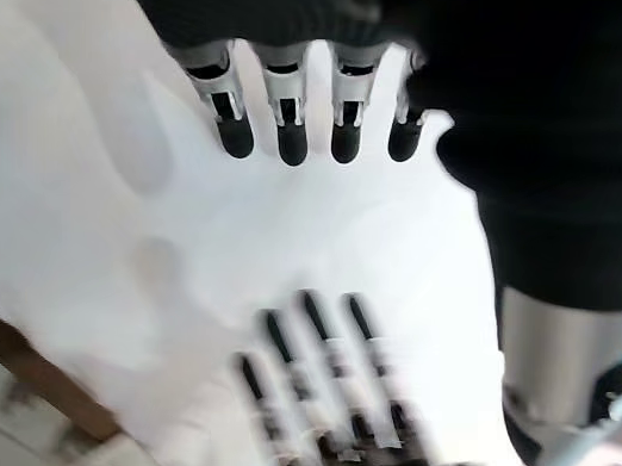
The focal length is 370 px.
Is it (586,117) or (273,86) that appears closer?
(586,117)

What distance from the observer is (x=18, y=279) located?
0.177 m

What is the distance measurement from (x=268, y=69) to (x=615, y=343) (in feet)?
0.420

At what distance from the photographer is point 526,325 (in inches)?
3.25

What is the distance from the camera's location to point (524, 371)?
90mm

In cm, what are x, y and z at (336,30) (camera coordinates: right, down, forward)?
(0.5, -3.8, 7.3)

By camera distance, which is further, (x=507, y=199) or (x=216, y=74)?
(x=216, y=74)

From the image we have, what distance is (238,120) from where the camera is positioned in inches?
6.45

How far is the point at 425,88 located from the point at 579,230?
35mm

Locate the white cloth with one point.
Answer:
(86, 181)

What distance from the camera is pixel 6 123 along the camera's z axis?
0.165 m

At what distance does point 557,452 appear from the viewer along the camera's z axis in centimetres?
9.6

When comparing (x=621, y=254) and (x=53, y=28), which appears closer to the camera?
(x=621, y=254)

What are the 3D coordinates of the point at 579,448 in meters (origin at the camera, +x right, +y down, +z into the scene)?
(0.067, 0.054, 0.093)

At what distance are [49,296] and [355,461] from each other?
17.8 cm

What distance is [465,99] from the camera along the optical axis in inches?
2.42

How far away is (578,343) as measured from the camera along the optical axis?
77 millimetres

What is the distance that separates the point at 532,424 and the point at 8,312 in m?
0.222
